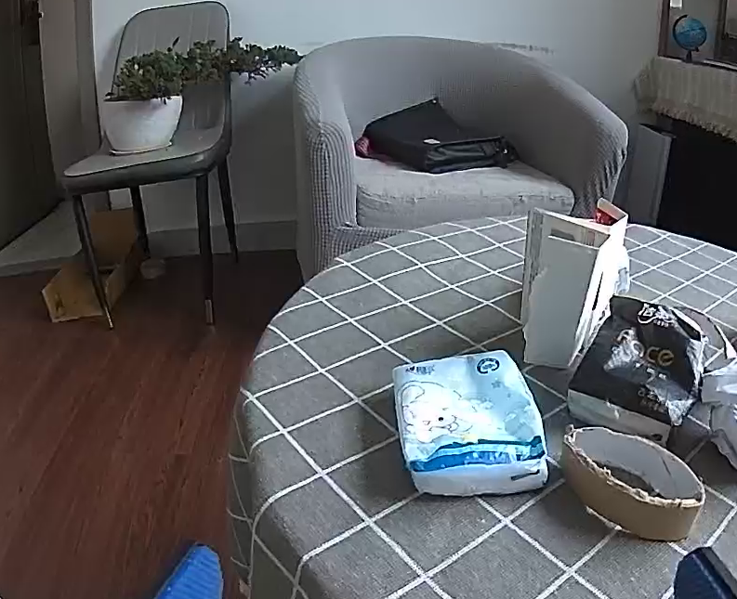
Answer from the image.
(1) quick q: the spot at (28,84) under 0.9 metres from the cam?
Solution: no
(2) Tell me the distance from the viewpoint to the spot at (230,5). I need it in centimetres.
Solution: 151.3 centimetres
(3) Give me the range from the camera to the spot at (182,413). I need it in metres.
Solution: 1.099 metres
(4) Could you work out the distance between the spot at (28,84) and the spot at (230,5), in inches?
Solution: 57.0 inches
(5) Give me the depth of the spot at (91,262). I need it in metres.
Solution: 1.394 metres
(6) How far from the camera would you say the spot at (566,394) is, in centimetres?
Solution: 26.8 centimetres
